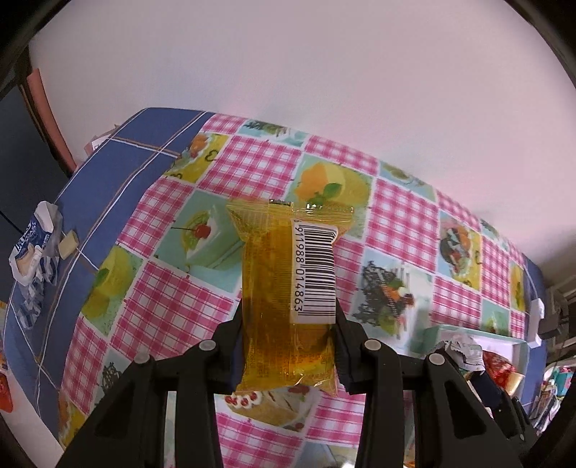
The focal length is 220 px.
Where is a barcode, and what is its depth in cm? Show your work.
Location: (313, 272)
Endpoints: (313, 323), (315, 223)
Size in pixels = √((315 − 313)² + (323 − 223)²) = 100 px
True size ≈ 4.5 cm
Depth = focal length × true size / size in pixels = 220 × 4.5 / 100 = 9.9 cm
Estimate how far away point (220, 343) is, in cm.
7.6
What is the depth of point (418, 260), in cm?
27.5
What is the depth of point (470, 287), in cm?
26.7
